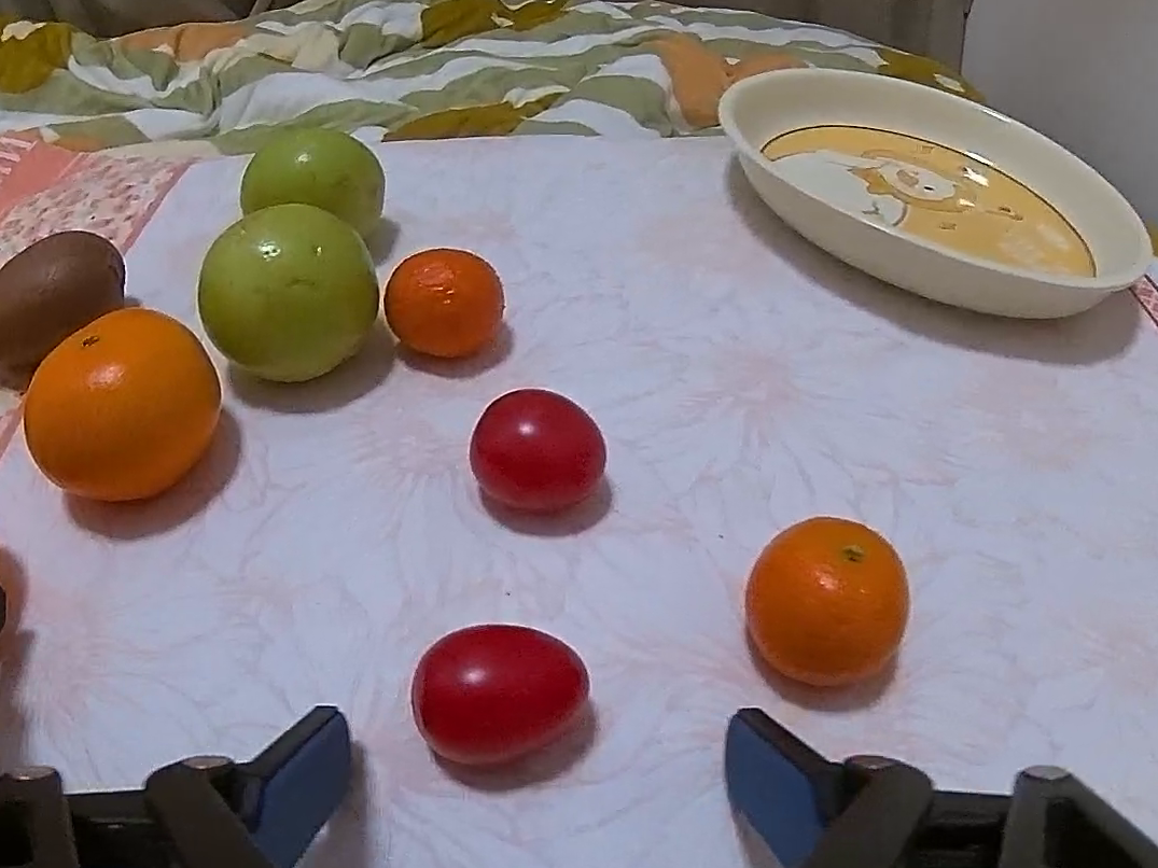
the tomato at column 498, row 694_width:
36 millimetres
closer to viewer the bench at column 900, row 473 vs the tomato at column 498, row 694:
the tomato
Euclidean distance the bench at column 900, row 473 to the cream dish at column 937, row 193:
198 millimetres
farther target (the cream dish at column 937, row 193, the pale floral cloth at column 738, row 387):
the cream dish
